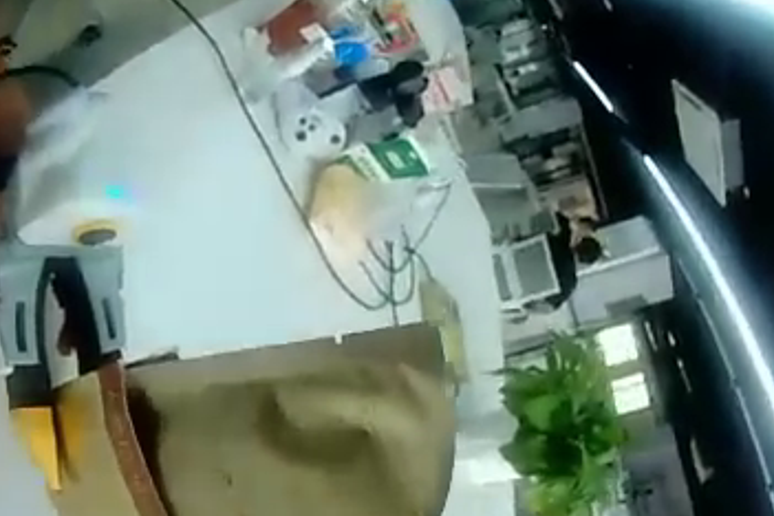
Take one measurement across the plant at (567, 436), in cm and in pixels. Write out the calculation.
Actual size ~ 21.4 cm
Edge pixels: (505, 456), (619, 420)
Size in the image = sqrt((619 - 505)**2 + (456 - 420)**2) = 120 px
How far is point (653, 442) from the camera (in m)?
5.734
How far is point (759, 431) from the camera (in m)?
4.199
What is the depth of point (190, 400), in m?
0.138
